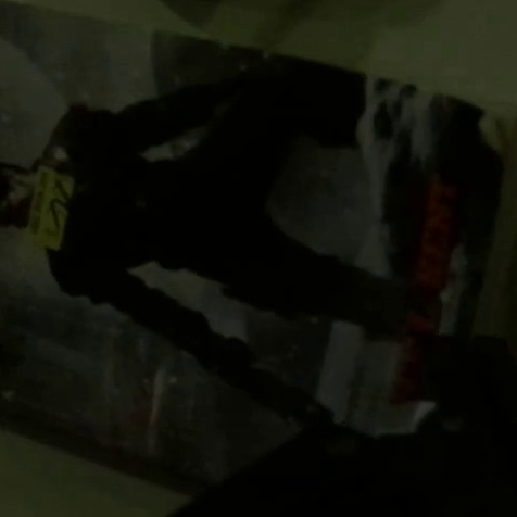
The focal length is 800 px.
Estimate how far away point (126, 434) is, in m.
0.194
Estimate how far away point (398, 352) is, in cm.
16.7
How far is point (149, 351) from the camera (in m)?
0.186
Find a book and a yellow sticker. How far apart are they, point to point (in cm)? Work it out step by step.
Book: pixel (167, 221), depth: about 17.8 cm
Yellow sticker: pixel (55, 183), depth: about 18.4 cm
Offset across the image: about 2.9 cm
Depth offset = 18.4 - 17.8 = 0.6 cm
Total distance = sqrt(offset across the image^2 + depth offset^2) = sqrt(2.9^2 + 0.6^2) = 3.0 cm
